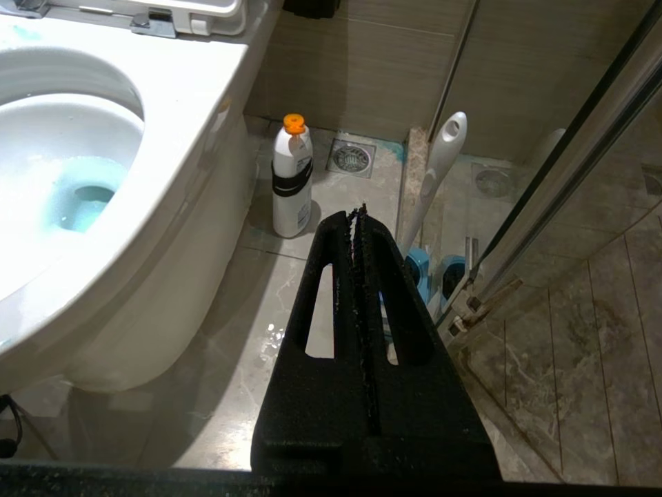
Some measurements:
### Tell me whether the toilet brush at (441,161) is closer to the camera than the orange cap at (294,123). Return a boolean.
True

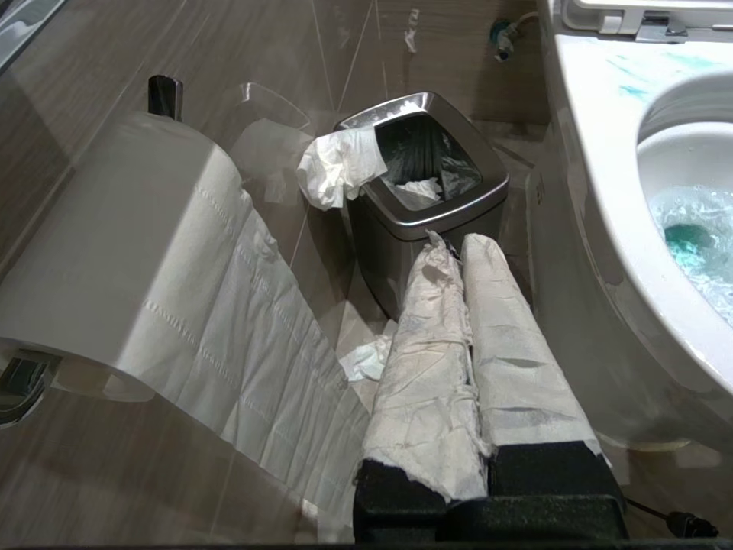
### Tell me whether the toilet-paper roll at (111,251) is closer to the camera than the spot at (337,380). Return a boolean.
True

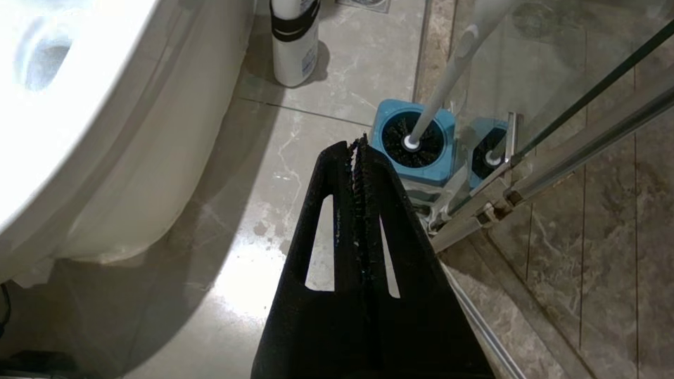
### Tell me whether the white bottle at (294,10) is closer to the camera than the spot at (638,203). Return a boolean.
True

